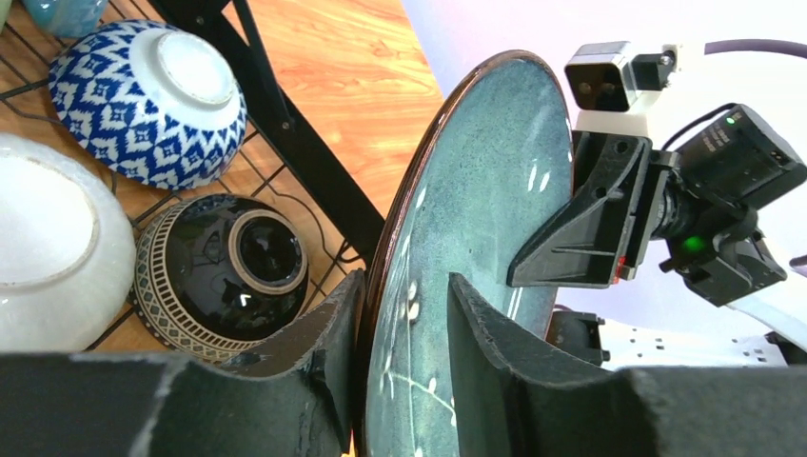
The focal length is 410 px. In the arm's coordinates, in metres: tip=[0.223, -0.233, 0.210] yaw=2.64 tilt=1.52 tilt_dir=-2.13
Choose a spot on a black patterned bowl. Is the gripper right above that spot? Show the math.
Black patterned bowl: at (220, 288)
Spot straight below the gripper: (407, 280)
Gap right in the picture ≈ -0.015 m
Gap up in the picture ≈ 0.032 m
Picture right, in the arm's axes = (cos(yaw), sin(yaw)) = (cos(2.64), sin(2.64)) = (-0.877, 0.481)
Picture up, in the arm's axes = (-sin(yaw), cos(yaw)) = (-0.481, -0.877)
Move = gap right × picture right + gap up × picture up = -0.015 × (-0.877, 0.481) + 0.032 × (-0.481, -0.877) = (-0.002, -0.035) m
Target = tip + move = (0.223, -0.233) + (-0.002, -0.035) = (0.221, -0.268) m
Distance to move = √((-0.002)² + (-0.035)²) = 0.035 m
Lined up (within 0.02 m)? 0.035 ≥ 0.02, so no
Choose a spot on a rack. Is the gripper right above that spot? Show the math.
Rack: at (286, 170)
Spot straight below the gripper: (407, 280)
Gap right in the picture ≈ 0.032 m, after correcting for the viewing angle (in raw pixels, the point is left of the landing spot)
Gap up in the picture ≈ 0.183 m
Picture right, in the arm's axes = (cos(yaw), sin(yaw)) = (cos(2.64), sin(2.64)) = (-0.877, 0.481)
Picture up, in the arm's axes = (-sin(yaw), cos(yaw)) = (-0.481, -0.877)
Move = gap right × picture right + gap up × picture up = 0.032 × (-0.877, 0.481) + 0.183 × (-0.481, -0.877) = (-0.116, -0.145) m
Target = tip + move = (0.223, -0.233) + (-0.116, -0.145) = (0.107, -0.378) m
Distance to move = √((-0.116)² + (-0.145)²) = 0.186 m
Lined up (within 0.02 m)? 0.186 ≥ 0.02, so no
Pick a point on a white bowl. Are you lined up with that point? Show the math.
White bowl: at (149, 104)
Spot straight below the gripper: (407, 280)
Gap right in the picture ≈ -0.084 m
Gap up in the picture ≈ 0.123 m
Picture right, in the arm's axes = (cos(yaw), sin(yaw)) = (cos(2.64), sin(2.64)) = (-0.877, 0.481)
Picture up, in the arm's axes = (-sin(yaw), cos(yaw)) = (-0.481, -0.877)
Move = gap right × picture right + gap up × picture up = -0.084 × (-0.877, 0.481) + 0.123 × (-0.481, -0.877) = (0.015, -0.148) m
Target = tip + move = (0.223, -0.233) + (0.015, -0.148) = (0.238, -0.381) m
Distance to move = √(0.015² + (-0.148)²) = 0.149 m
Lined up (within 0.02 m)? 0.149 ≥ 0.02, so no
